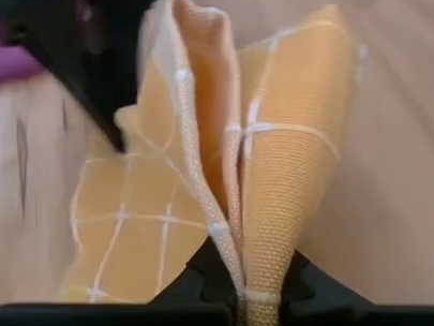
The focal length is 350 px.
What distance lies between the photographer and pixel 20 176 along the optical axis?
242 millimetres

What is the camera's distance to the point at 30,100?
0.288 meters

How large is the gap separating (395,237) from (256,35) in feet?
0.495

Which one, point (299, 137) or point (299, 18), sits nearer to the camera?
point (299, 137)

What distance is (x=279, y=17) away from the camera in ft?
0.751

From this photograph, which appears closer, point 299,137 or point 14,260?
point 299,137

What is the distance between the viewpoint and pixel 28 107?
28.3 cm

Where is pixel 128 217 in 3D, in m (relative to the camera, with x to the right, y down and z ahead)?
(-0.043, 0.026, 0.167)

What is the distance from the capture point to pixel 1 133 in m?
0.279

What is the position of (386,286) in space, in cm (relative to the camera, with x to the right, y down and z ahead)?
(6.4, 4.6, 13.0)

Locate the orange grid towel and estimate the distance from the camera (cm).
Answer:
(265, 140), 9.0 cm

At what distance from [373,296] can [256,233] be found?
7.7 centimetres

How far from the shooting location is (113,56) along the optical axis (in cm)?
16.9

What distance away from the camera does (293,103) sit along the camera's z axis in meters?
0.092

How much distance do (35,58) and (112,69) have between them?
0.036 m

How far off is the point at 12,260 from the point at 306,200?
19.6 centimetres

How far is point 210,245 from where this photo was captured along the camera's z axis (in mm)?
82

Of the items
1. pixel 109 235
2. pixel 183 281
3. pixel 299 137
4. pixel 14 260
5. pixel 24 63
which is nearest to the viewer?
pixel 183 281
